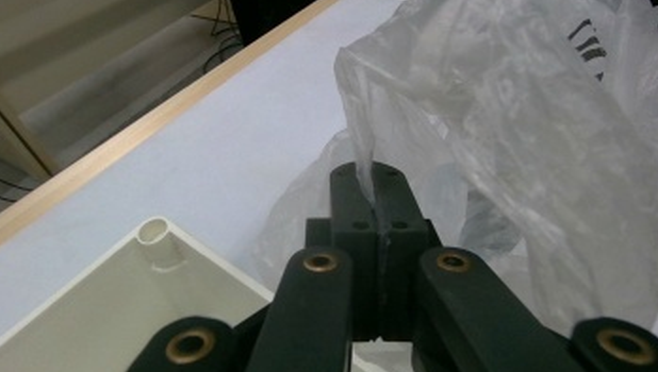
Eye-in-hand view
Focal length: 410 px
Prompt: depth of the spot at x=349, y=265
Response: 7.2 cm

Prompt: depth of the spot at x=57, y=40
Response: 130.1 cm

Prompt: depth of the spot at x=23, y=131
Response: 128.9 cm

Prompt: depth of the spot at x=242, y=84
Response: 46.0 cm

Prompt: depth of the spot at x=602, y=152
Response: 12.6 cm

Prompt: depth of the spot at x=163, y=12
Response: 159.3 cm

